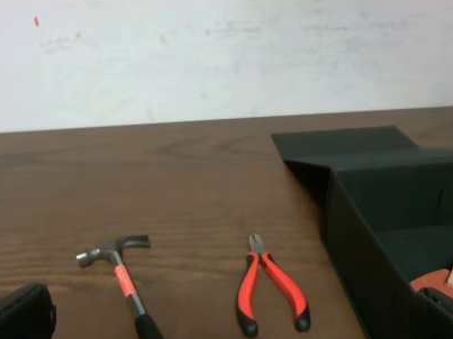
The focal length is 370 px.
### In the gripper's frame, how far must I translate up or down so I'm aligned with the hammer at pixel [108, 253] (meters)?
You'd move 0.142 m down.

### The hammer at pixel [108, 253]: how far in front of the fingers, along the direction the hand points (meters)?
0.204 m along the approach axis.

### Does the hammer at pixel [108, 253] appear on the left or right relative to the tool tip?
Easy: left.

